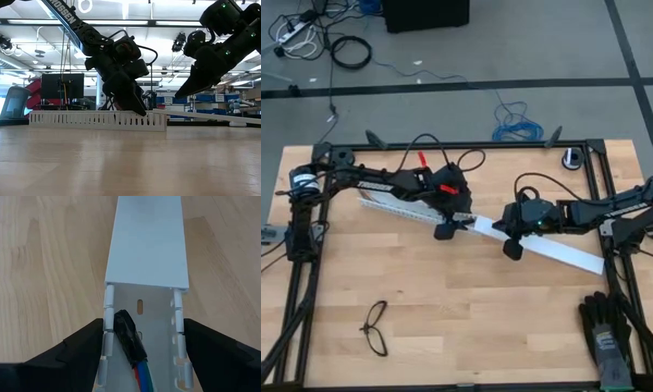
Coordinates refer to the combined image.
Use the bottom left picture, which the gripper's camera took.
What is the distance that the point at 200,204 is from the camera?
19.6cm

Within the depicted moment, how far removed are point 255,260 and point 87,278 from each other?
16.2 cm

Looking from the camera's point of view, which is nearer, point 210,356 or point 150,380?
point 210,356

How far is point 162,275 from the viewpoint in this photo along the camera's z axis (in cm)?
10.8

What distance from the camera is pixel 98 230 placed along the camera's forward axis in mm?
179

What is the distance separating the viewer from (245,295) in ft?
0.512

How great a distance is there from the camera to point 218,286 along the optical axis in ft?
0.522

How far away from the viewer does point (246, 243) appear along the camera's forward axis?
0.584 ft

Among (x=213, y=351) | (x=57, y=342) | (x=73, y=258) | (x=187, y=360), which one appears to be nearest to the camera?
(x=213, y=351)

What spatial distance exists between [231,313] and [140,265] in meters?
0.095

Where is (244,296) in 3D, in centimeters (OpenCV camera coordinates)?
(10.1, 0.2, 15.6)

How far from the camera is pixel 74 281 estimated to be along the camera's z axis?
157 millimetres

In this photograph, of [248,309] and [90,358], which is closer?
[90,358]

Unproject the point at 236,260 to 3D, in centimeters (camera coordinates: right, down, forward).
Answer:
(10.3, -3.2, 17.0)

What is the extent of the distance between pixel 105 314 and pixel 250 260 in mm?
155

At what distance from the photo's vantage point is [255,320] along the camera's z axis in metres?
0.148

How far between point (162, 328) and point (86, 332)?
5.9 centimetres
